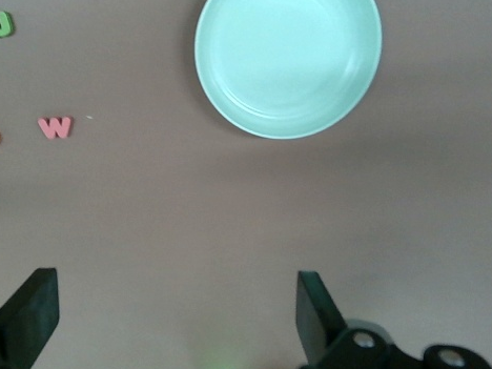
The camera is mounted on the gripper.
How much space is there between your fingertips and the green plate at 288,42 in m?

0.341 m

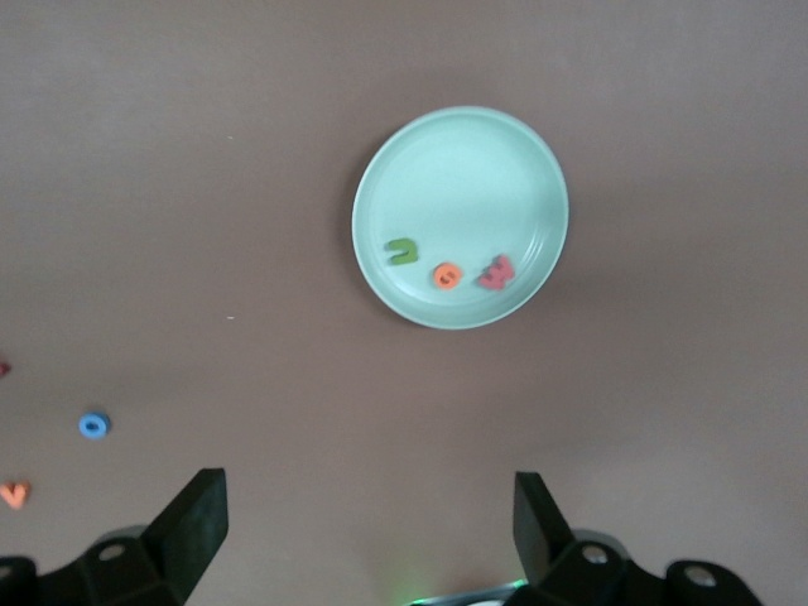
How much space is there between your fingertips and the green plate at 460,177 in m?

0.338 m

